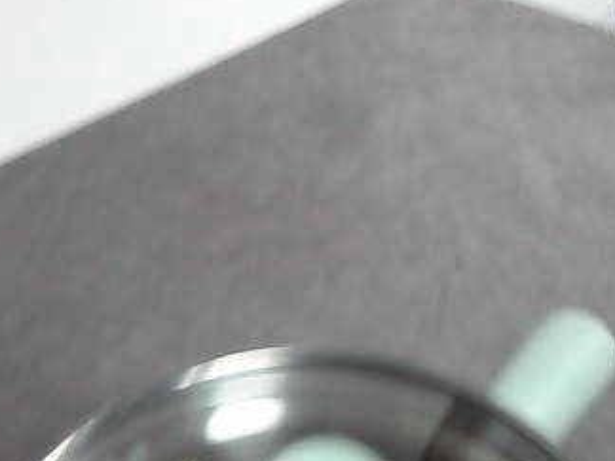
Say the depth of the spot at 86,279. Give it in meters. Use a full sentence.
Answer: The spot at 86,279 appears at a camera distance of 0.491m.
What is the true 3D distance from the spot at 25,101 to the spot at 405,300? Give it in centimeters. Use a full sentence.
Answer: The segment joining the spot at 25,101 and the spot at 405,300 has a length of 28.8cm.
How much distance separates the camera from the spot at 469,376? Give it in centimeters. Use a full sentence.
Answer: Seen from the camera, the spot at 469,376 lies at a depth of 43.9cm.
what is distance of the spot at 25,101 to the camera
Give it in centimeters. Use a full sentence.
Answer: The range from the camera to the spot at 25,101 is 58.4cm.
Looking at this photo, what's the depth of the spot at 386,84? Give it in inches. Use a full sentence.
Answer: Along the camera's viewing axis, the spot at 386,84 is 26.8in out.
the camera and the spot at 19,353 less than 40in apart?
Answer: Yes.
